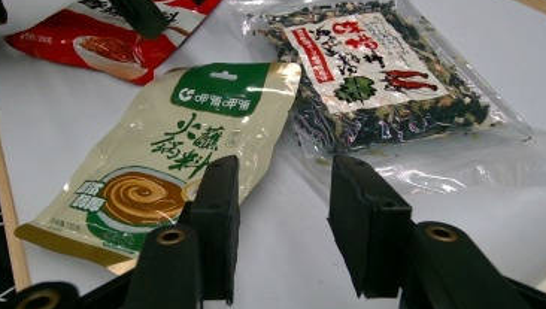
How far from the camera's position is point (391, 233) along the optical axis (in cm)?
7.3

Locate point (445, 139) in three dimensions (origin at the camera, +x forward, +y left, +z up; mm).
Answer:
(228, -118, 10)

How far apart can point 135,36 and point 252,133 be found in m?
0.158

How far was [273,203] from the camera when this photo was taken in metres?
0.212

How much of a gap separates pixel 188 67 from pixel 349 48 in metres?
0.139

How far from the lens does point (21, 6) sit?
1.154 ft

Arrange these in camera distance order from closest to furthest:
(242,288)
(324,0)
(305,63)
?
(242,288)
(305,63)
(324,0)

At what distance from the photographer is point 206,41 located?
12.44 inches

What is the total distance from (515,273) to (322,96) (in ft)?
0.523

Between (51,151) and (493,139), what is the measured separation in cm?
31.8

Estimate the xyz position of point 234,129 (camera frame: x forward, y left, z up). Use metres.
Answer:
(0.234, 0.028, 0.018)

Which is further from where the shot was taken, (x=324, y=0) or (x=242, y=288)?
(x=324, y=0)

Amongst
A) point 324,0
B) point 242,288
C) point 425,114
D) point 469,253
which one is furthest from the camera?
point 324,0

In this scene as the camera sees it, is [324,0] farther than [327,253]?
Yes

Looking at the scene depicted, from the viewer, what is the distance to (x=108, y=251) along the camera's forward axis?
176 millimetres

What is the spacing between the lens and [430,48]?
0.955 feet

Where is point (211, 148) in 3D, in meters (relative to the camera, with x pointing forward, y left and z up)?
(0.226, 0.043, 0.004)

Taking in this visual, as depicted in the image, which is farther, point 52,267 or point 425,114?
point 425,114

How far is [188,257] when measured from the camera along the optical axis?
62 mm

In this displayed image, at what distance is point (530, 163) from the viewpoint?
0.231 m

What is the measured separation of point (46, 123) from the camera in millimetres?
252

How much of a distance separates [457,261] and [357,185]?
2.8cm

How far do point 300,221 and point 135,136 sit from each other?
138 mm
